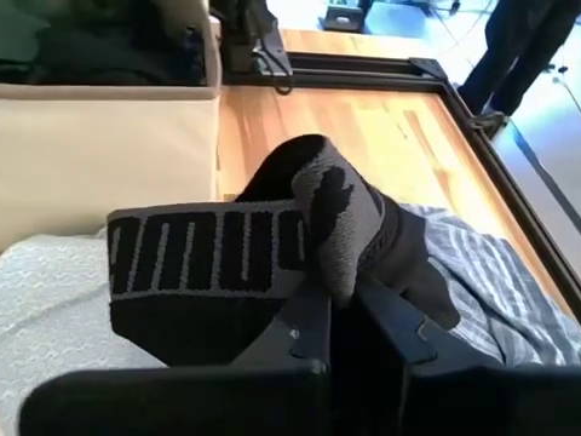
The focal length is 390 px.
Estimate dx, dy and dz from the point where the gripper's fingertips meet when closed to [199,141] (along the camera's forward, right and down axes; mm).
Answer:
(210, -89, -81)

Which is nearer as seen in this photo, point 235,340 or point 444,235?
point 235,340

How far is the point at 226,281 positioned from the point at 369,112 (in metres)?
0.59

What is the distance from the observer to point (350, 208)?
0.329 feet

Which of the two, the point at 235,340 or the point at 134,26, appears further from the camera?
the point at 134,26

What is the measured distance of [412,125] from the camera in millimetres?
647

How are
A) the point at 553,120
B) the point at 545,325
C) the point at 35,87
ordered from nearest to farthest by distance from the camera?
the point at 35,87, the point at 545,325, the point at 553,120

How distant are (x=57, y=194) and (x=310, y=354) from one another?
0.34 m

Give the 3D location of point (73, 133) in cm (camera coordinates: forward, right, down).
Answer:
(29.1, -15.7, -6.1)

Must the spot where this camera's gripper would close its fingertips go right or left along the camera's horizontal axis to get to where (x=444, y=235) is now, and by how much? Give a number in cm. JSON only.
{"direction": "right", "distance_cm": 17.4}

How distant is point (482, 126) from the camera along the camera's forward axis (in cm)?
64.7

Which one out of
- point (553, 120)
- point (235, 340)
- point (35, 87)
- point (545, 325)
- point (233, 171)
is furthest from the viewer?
point (553, 120)

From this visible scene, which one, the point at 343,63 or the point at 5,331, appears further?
the point at 343,63

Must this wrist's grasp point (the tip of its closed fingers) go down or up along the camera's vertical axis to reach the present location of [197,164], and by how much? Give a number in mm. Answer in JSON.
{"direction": "up", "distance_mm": 65}

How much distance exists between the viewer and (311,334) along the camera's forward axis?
0.221 feet

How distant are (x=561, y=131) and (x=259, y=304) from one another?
2703mm

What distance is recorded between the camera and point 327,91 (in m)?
0.67

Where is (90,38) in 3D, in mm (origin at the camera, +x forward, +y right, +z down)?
(391, -196, -176)

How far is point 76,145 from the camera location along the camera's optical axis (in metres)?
0.30

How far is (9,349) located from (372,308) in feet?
1.04

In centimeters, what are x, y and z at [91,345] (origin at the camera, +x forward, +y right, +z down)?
(30.3, -15.1, 9.7)

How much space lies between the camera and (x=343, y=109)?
64.1 cm

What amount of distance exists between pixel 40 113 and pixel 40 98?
12 millimetres

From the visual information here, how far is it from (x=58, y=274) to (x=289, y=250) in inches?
10.95

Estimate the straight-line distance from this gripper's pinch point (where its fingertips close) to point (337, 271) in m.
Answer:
0.02

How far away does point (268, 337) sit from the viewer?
0.07 metres

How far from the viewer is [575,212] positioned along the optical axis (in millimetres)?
1810
